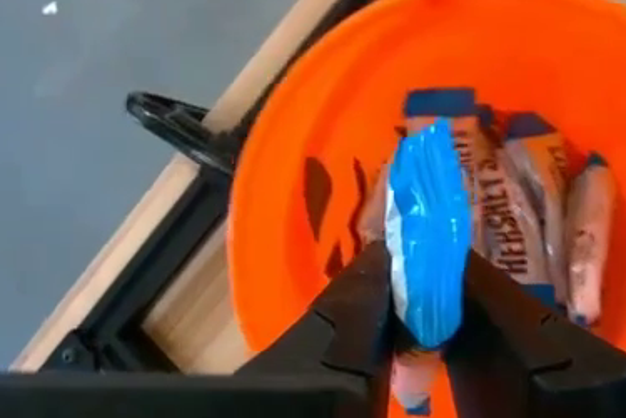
The Euclidean distance from the gripper fingertips to the blue-wrapped candy at (431, 241) is 3.2 centimeters.
